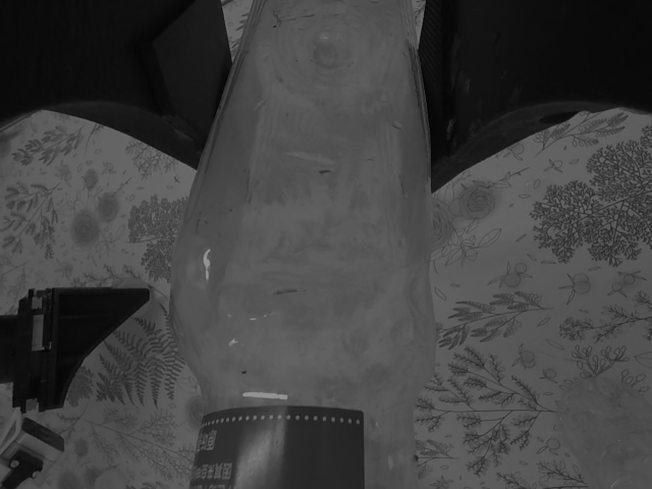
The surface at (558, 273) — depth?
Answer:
30.0 cm
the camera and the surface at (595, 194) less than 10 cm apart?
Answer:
No
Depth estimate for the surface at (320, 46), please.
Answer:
9.8 cm
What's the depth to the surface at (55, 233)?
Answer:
45.0 cm
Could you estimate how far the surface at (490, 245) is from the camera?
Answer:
31.3 cm
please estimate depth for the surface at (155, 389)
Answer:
41.8 cm
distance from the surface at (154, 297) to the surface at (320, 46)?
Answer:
37.8 cm
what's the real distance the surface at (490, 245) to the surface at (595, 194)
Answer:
8.1 cm
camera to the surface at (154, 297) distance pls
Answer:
41.3 cm
